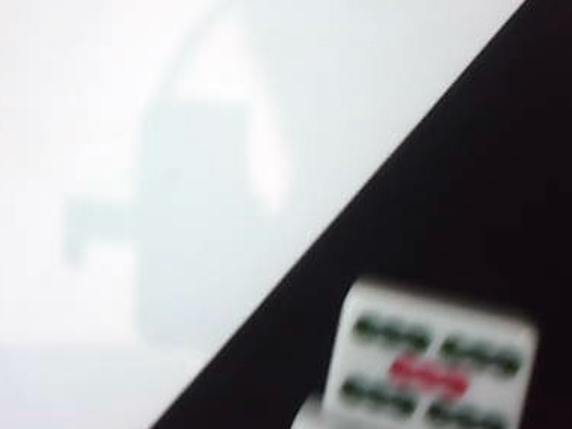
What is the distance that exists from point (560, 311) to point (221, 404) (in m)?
0.093

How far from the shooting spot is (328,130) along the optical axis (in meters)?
0.182

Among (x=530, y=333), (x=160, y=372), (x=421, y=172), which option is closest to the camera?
(x=530, y=333)

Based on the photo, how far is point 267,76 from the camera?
18.5 centimetres

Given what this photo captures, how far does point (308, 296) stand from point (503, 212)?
55 millimetres

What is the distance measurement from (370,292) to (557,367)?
5.2cm

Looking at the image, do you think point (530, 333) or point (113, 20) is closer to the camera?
point (530, 333)

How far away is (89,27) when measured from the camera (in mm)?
196

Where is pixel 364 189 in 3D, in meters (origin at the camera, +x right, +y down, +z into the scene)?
(0.021, -0.007, 0.179)

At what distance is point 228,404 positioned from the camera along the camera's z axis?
189 millimetres

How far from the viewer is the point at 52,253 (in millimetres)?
201

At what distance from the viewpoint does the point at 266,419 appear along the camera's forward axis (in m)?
0.186

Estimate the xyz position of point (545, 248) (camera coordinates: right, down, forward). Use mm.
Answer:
(65, 8, 168)

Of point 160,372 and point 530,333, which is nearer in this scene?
point 530,333

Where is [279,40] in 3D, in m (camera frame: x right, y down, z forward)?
(-0.002, -0.047, 0.184)

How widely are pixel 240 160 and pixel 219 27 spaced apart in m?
0.037

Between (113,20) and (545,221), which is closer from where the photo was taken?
(545,221)

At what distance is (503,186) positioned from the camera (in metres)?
0.170

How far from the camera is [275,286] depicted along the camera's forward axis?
0.186 m

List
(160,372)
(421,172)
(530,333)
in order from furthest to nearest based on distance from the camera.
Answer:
(160,372), (421,172), (530,333)

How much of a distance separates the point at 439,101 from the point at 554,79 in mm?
28

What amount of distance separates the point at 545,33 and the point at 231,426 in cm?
13.1

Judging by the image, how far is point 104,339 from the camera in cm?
19.8
